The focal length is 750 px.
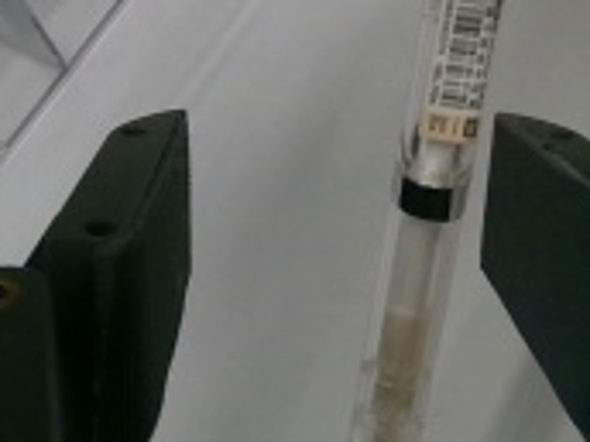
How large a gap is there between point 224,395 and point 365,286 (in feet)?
0.156

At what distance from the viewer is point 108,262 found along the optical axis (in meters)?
0.075

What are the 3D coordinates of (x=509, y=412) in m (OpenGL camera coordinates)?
(0.054, -0.048, -0.193)

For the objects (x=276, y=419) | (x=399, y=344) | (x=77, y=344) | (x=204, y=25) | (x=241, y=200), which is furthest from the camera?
(x=204, y=25)

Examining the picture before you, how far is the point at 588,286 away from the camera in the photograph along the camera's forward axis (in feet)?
0.289

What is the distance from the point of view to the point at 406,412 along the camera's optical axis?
121mm

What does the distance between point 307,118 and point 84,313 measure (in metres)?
0.154

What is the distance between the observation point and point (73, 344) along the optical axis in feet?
0.253

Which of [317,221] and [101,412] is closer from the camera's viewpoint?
[101,412]

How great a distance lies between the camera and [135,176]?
0.090m

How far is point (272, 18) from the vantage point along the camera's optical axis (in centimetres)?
23.6

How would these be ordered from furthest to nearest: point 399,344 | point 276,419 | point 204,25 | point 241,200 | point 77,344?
point 204,25
point 241,200
point 276,419
point 399,344
point 77,344

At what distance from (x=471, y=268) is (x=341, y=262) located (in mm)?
36

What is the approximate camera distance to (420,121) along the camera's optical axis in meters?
0.109

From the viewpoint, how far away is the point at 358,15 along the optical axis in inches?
9.22

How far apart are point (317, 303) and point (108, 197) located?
0.411 ft

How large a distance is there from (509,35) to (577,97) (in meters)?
0.029

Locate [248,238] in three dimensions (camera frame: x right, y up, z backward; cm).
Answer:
(-1.3, -0.5, -21.3)

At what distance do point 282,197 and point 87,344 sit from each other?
0.141m

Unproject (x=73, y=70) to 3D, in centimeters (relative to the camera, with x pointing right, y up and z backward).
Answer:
(-7.1, 4.8, -23.5)

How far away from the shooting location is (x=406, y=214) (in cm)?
11.3

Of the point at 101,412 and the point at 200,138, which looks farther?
the point at 200,138
